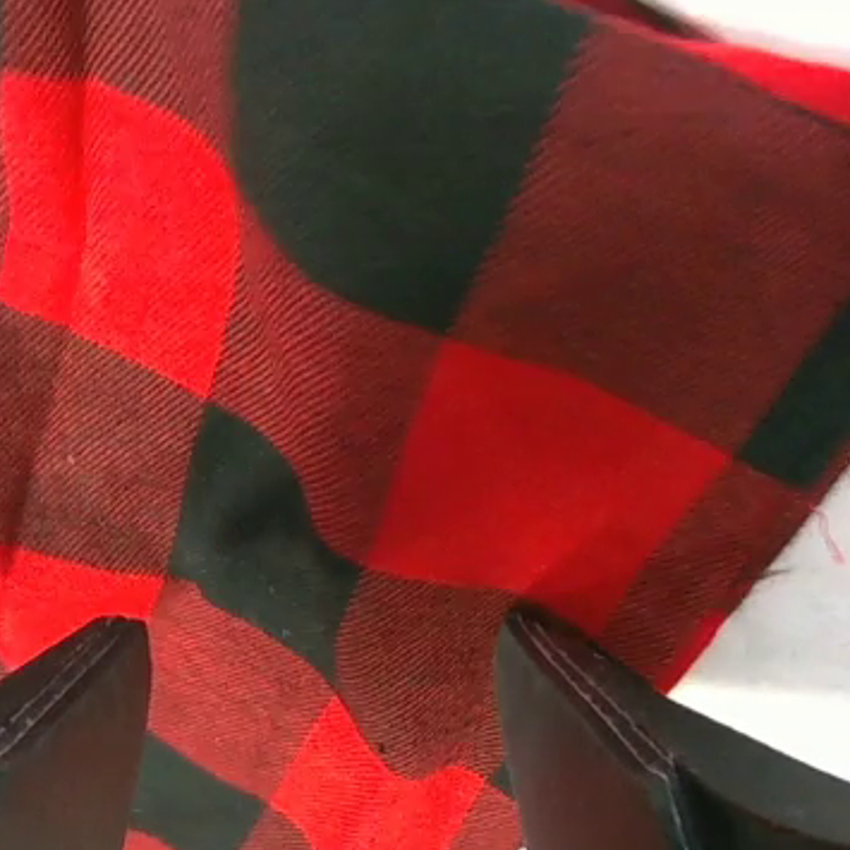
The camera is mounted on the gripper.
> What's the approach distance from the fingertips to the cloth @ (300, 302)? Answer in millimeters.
18 millimeters
